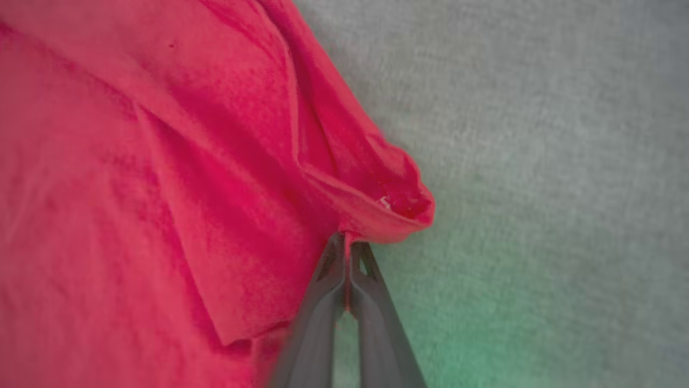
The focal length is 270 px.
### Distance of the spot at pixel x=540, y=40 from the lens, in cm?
11.3 cm

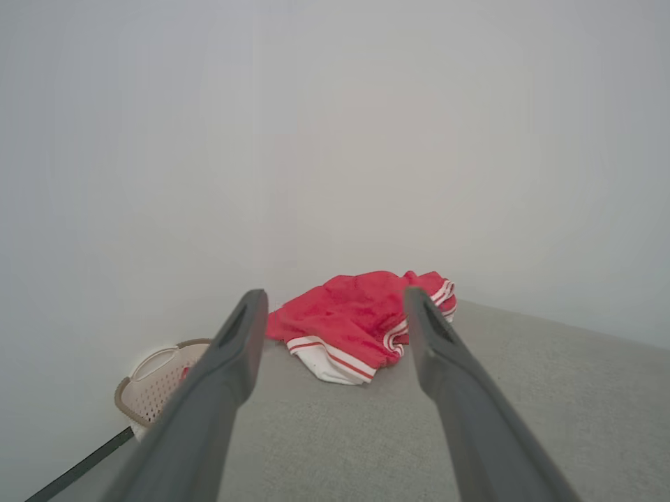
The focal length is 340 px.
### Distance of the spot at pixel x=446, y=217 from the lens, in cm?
69.7 cm

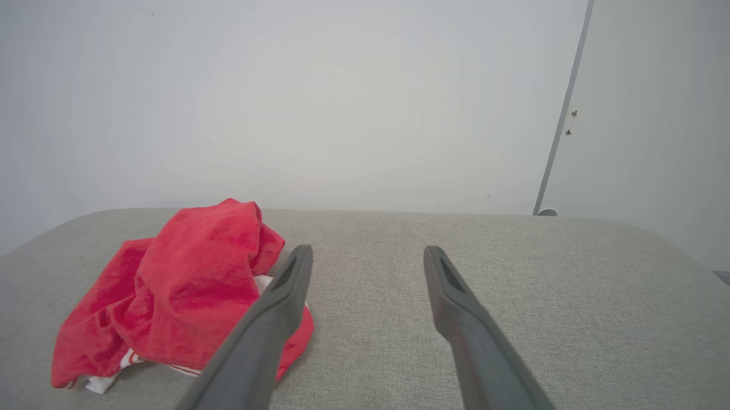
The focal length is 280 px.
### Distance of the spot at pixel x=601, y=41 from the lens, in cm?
48.7 cm

